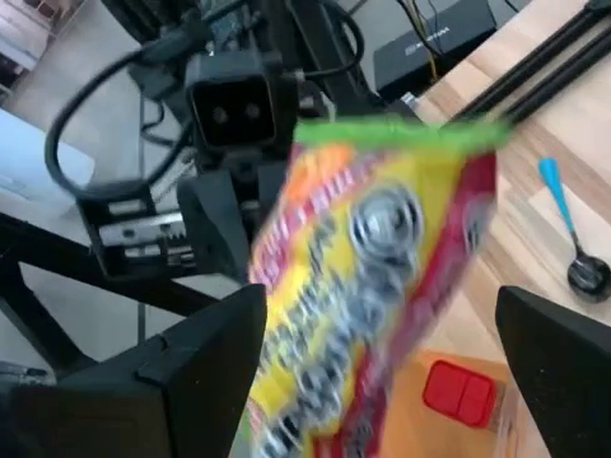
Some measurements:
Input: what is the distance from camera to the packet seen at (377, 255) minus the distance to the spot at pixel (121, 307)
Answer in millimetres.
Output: -2749
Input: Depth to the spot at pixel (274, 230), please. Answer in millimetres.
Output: 153
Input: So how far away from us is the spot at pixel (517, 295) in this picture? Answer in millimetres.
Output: 93
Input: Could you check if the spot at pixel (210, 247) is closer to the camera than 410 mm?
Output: yes
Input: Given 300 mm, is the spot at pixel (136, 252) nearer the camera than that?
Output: yes
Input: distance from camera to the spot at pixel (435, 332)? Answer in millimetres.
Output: 499
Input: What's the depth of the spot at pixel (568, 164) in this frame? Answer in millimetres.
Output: 479
